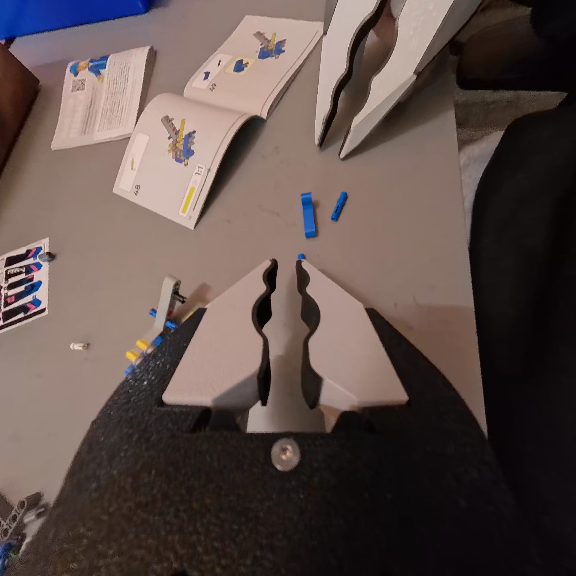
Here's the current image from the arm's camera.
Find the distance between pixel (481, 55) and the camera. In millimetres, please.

247

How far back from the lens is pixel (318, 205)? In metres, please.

0.191

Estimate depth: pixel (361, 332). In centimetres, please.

8.6

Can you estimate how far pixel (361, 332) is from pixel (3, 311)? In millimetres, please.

302

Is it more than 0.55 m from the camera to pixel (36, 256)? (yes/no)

no

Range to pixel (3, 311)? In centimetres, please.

21.2

